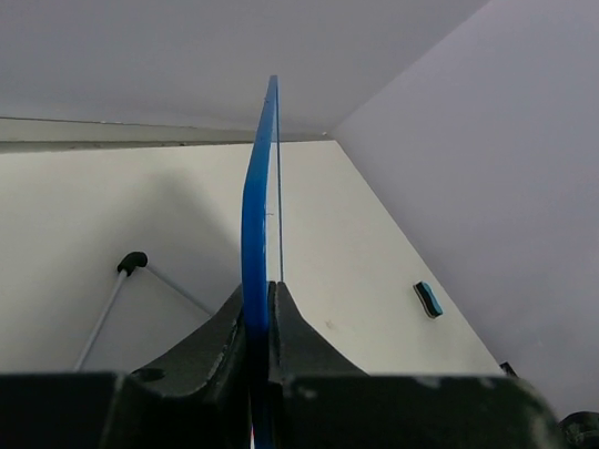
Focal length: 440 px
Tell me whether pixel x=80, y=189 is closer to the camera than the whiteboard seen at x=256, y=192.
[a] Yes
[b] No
b

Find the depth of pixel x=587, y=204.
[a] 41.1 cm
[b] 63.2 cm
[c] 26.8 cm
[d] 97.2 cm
d

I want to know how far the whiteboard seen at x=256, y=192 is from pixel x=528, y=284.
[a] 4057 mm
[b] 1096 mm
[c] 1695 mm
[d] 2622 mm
b

